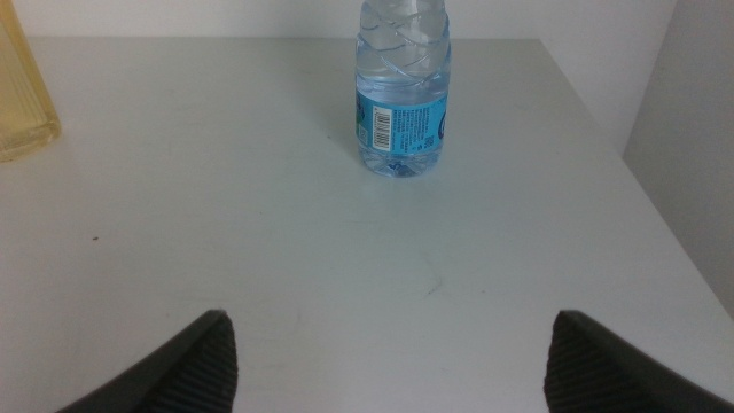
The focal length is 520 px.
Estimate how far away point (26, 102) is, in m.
0.401
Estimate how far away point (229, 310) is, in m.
0.276
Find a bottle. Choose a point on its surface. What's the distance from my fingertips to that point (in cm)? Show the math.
Where the fingertips would meet: pixel (395, 343), depth ≈ 11.9 cm
Bottle: pixel (404, 45), depth ≈ 32.1 cm
Forward = object depth − fingertip depth = 32.1 − 11.9 = 20.2 cm
Right of the fingertips ≈ 1.7 cm
Down from the fingertips ≈ -13.0 cm
Distance = √(forward² + right² + down²) = √(20.2² + 1.7² + (-13.0)²) = 24.1 cm
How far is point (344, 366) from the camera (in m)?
0.248
